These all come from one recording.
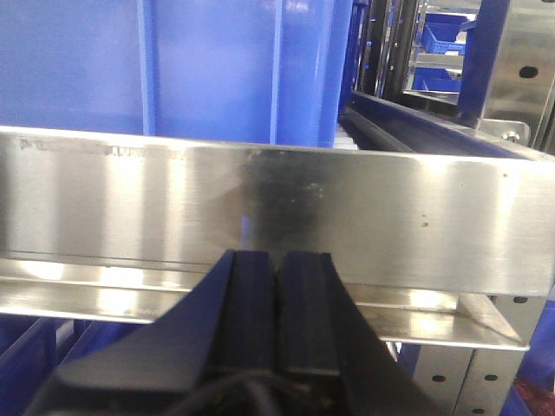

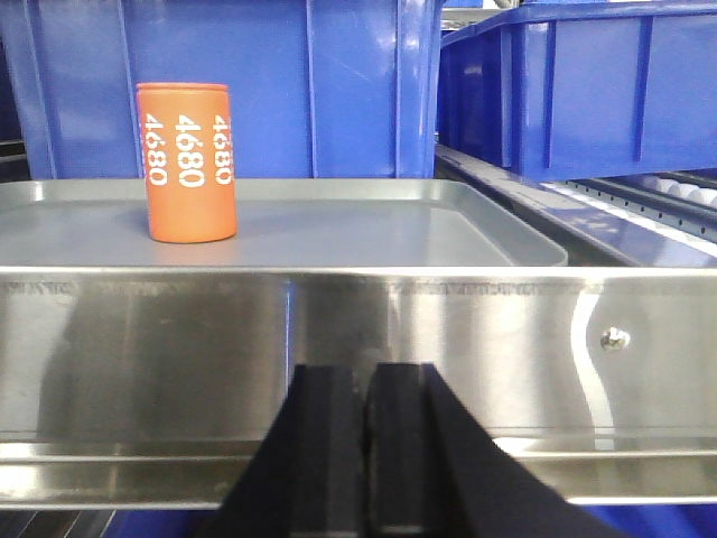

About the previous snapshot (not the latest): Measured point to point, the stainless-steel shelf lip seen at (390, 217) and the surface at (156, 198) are 12 centimeters apart.
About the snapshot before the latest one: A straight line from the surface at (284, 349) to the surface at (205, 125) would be 18 centimeters long.
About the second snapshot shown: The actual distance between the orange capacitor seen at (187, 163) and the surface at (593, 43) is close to 45 centimeters.
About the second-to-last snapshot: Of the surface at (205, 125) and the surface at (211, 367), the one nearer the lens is the surface at (211, 367).
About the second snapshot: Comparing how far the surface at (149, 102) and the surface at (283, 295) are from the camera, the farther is the surface at (149, 102).
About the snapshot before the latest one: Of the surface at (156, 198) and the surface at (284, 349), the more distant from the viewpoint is the surface at (156, 198).
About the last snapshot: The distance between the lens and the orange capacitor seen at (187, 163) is 28 centimeters.
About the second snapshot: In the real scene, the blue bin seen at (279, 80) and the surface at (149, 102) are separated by 17 centimeters, point to point.
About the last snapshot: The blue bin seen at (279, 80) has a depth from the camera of 43 centimeters.
